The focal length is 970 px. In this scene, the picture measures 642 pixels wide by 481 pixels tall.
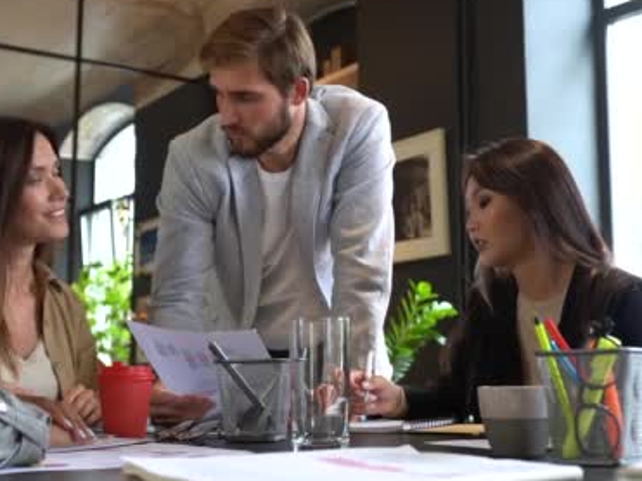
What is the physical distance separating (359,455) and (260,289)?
1.31m

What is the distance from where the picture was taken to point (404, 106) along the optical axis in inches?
176

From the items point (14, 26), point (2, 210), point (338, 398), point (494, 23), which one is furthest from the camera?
point (14, 26)

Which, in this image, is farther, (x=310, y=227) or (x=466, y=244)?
(x=466, y=244)

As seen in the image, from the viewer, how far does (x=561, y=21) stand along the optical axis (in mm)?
4024

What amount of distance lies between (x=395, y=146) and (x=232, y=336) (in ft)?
10.5

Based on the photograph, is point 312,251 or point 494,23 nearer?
point 312,251

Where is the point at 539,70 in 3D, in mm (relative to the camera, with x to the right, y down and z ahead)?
(890, -696, 3935)

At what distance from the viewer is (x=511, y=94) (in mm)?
3971

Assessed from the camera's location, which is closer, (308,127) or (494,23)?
(308,127)

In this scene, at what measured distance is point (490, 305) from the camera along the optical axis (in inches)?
81.9

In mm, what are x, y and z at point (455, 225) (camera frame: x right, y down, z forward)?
(578, -63, 4145)

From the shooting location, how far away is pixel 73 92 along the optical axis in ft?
21.3

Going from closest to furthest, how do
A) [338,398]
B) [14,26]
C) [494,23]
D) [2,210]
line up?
[338,398] → [2,210] → [494,23] → [14,26]

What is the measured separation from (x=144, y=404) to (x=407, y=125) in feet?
10.1

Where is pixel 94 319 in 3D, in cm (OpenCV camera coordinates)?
(-152, 53, 663)

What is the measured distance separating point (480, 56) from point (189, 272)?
2385mm

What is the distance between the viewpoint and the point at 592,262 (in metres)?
2.00

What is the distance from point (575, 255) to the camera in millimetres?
2010

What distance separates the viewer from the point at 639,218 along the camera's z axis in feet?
12.6

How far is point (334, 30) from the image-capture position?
539cm

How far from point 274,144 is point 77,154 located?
4.57m

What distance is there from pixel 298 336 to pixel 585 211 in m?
1.03
